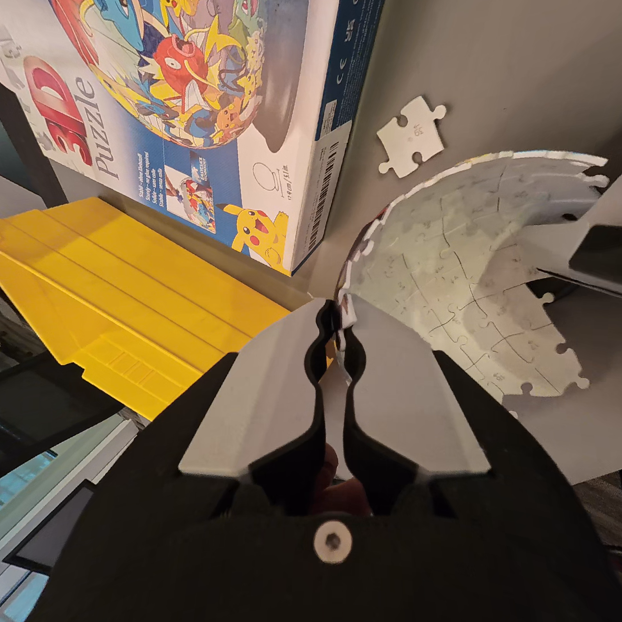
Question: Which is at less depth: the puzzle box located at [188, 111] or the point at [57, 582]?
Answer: point at [57, 582]

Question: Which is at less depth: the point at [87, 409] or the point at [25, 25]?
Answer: point at [25, 25]

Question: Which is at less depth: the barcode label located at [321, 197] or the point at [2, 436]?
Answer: barcode label located at [321, 197]

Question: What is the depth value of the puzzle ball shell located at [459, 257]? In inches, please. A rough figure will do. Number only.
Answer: 7

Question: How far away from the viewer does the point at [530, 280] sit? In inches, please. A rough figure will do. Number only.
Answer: 6

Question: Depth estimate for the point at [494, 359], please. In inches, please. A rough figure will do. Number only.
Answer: 7

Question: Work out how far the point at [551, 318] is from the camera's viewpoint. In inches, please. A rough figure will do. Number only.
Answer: 7

